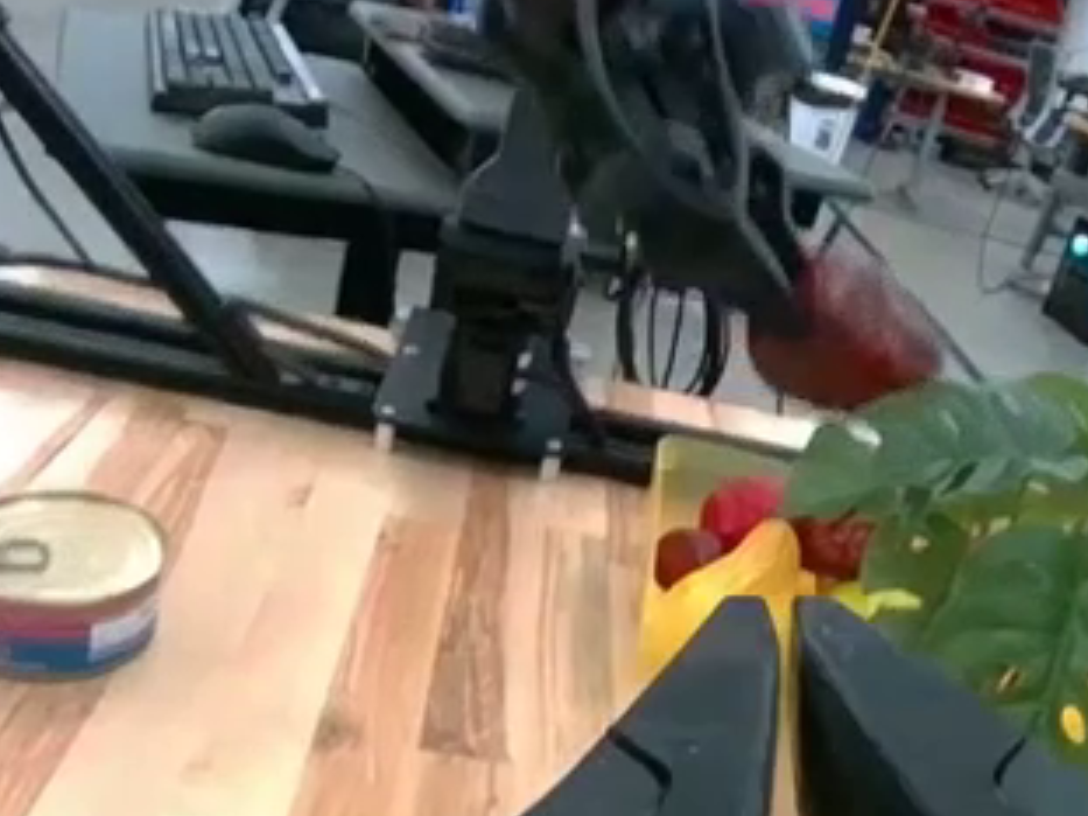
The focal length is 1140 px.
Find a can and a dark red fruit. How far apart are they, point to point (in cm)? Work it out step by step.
Can: at (54, 551), depth ≈ 47.8 cm
Dark red fruit: at (862, 355), depth ≈ 50.2 cm
Offset across the image ≈ 35.5 cm
Depth offset = 50.2 − 47.8 = 2.4 cm
Distance = √(offset across the image² + depth offset²) = √(35.5² + 2.4²) = 35.6 cm
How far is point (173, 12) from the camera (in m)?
1.302
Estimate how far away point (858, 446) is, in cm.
43.2
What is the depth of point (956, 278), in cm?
516.4
